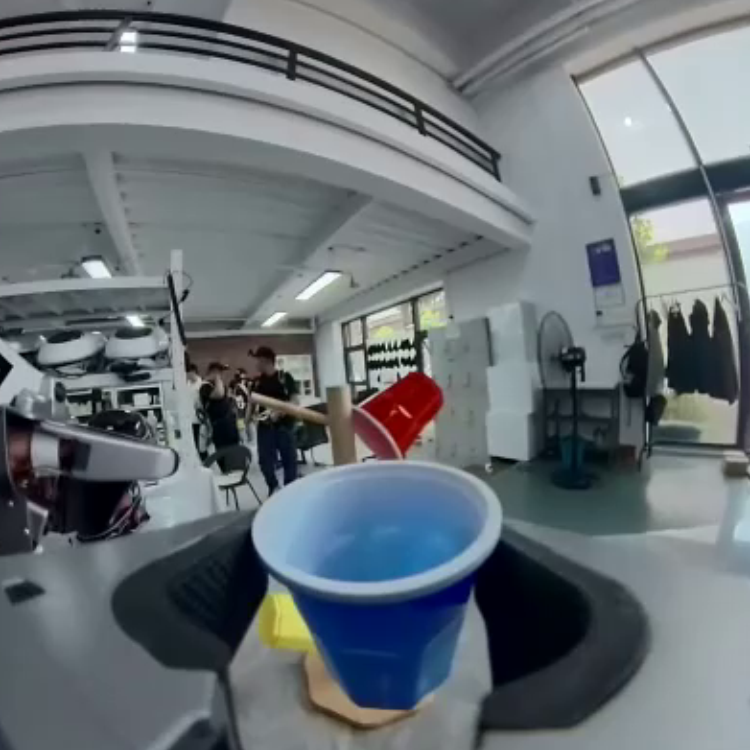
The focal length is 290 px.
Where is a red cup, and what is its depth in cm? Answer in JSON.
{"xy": [394, 419], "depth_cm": 24.4}
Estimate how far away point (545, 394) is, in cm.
274.1
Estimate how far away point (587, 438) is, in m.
2.436
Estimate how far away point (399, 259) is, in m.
3.957
